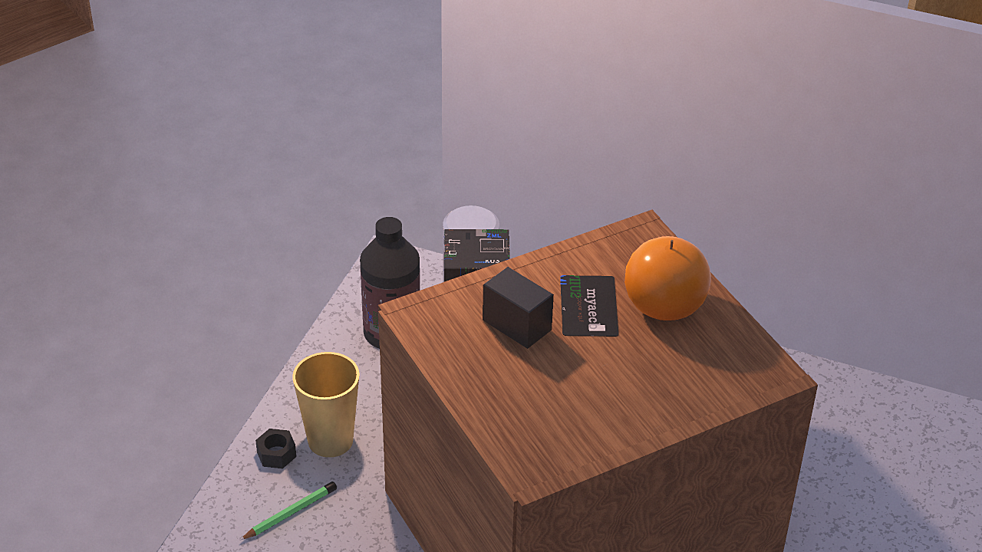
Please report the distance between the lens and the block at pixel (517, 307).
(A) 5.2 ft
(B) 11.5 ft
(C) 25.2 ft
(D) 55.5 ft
A

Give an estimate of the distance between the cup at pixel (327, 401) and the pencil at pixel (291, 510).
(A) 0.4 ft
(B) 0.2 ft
A

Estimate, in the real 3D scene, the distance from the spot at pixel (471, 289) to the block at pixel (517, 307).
0.3 ft

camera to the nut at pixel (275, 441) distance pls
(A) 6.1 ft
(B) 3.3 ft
A

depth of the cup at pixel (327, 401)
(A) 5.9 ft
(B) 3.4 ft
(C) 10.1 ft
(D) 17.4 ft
A

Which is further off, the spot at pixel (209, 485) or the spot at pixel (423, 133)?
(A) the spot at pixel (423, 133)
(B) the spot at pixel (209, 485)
A

